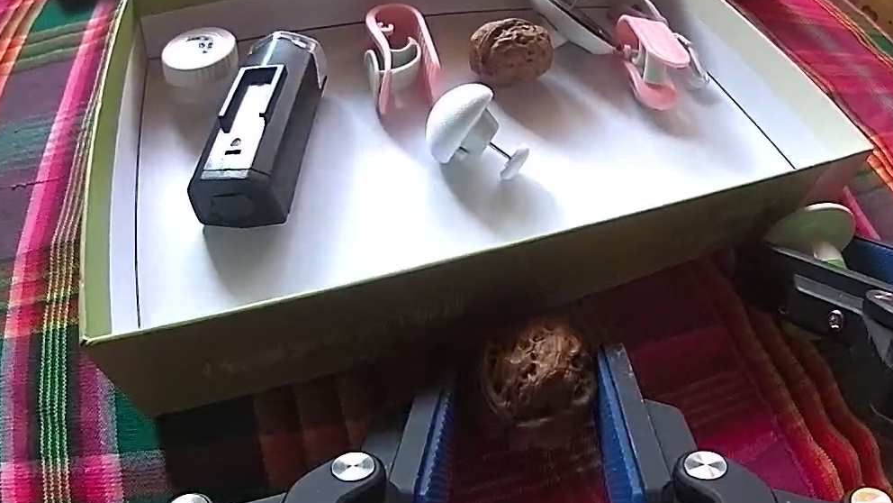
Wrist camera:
### Judging by the image, how wide do you think the walnut seen at (508,48) is?
A: 29 millimetres
B: 54 millimetres
A

### camera to the pink clip seen at (402,52) distance pls
A: 183 millimetres
B: 43 millimetres
C: 89 millimetres
A

### In the actual world, the pink clip seen at (402,52) is how far from the walnut seen at (508,48)?
A: 19 millimetres
B: 37 millimetres
B

